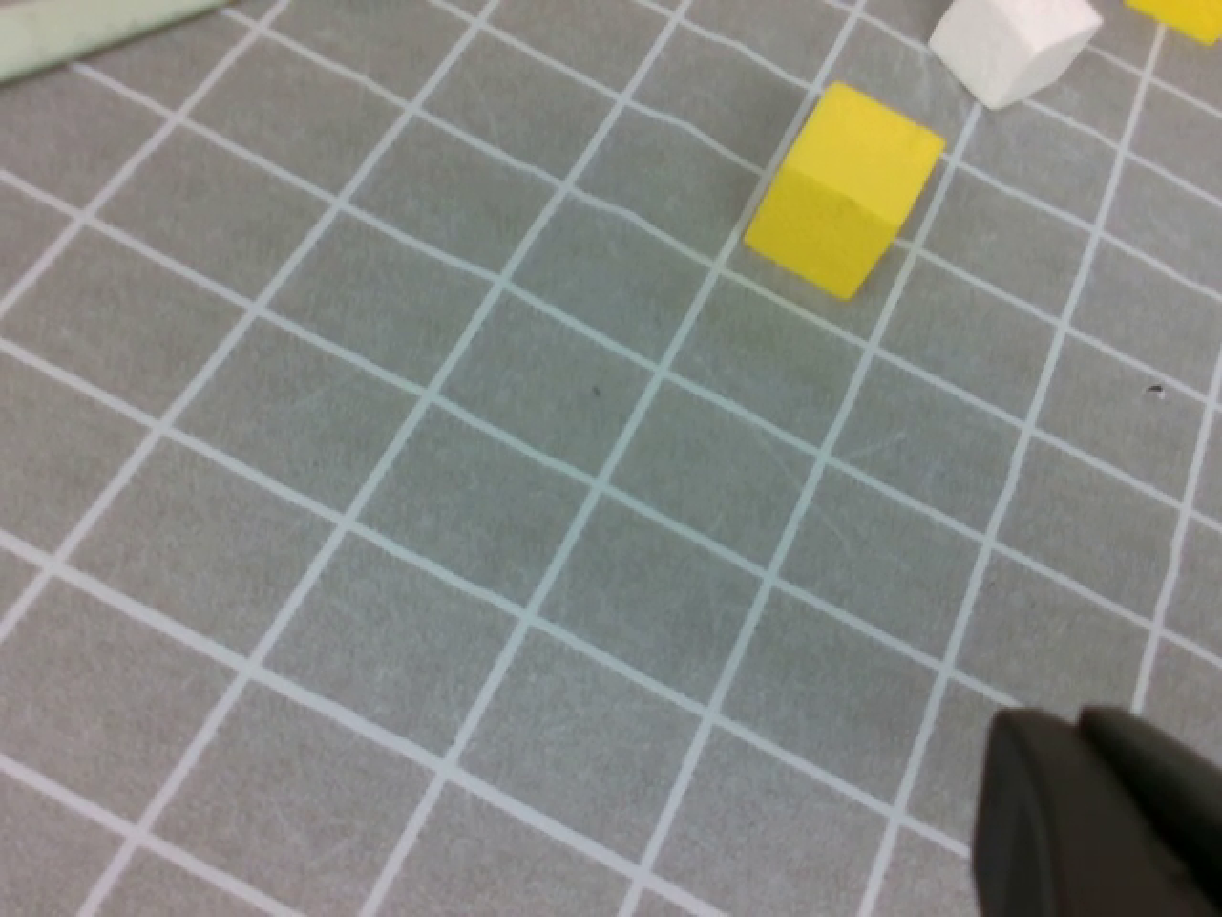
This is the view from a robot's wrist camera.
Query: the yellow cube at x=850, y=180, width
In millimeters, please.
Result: roughly 35 mm
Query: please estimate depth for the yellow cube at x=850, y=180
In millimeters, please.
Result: roughly 306 mm
